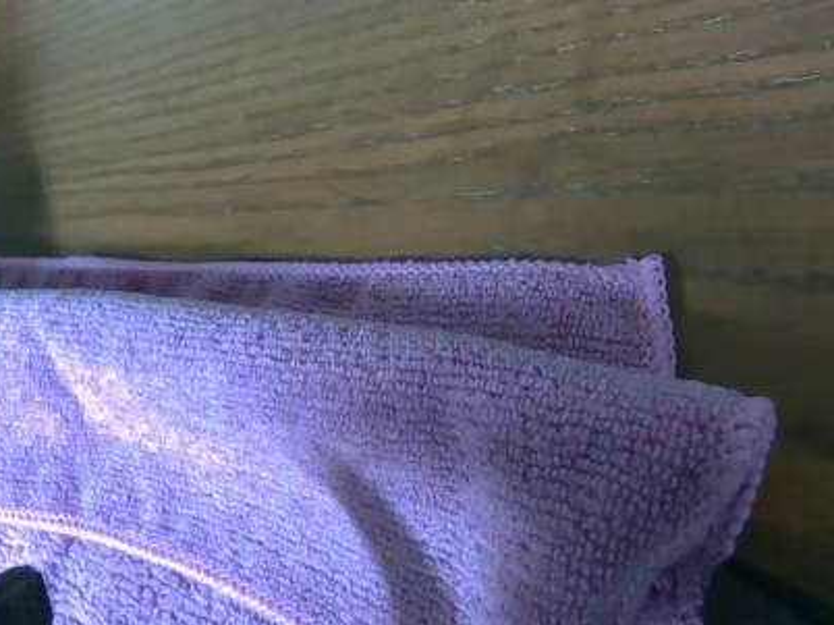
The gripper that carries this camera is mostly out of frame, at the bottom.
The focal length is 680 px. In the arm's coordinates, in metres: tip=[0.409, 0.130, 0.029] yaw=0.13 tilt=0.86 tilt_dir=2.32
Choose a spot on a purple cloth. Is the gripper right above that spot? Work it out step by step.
Purple cloth: at (364, 484)
Where the gripper would land: (419, 609)
Gap right in the image ~ -0.009 m
Gap up in the image ~ 0.020 m
Image right, in the arm's axes = (cos(yaw), sin(yaw)) = (cos(0.13), sin(0.13)) = (0.992, 0.130)
Image up, in the arm's axes = (-sin(yaw), cos(yaw)) = (-0.130, 0.992)
Move = gap right * image right + gap up * image up = -0.009 * (0.992, 0.130) + 0.020 * (-0.130, 0.992) = (-0.012, 0.019) m
New position = tip + move = (0.409, 0.130) + (-0.012, 0.019) = (0.397, 0.149) m
Distance to move = sqrt((-0.012)**2 + 0.019**2) = 0.022 m
Lined up (within 0.02 m)? 0.022 >= 0.02, so no
